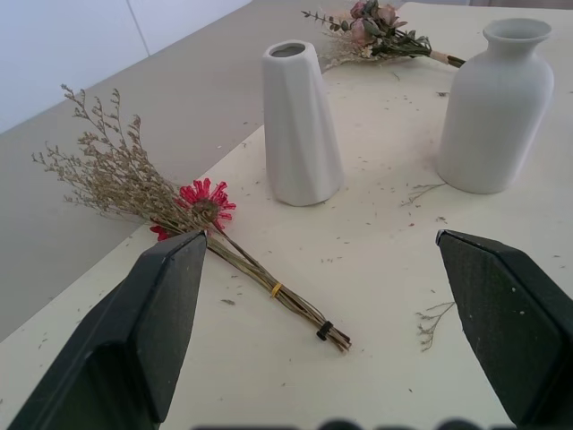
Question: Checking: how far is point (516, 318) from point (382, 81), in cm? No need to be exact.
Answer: Straight line: 51 centimeters.

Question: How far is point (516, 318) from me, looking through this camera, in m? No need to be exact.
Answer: That's 0.07 meters.

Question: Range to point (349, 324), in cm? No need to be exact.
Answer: Looks like 26 centimeters.

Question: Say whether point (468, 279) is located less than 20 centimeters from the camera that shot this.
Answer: Yes.

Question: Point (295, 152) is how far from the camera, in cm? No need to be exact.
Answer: That's 31 centimeters.

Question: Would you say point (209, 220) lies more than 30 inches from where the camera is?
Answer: No.

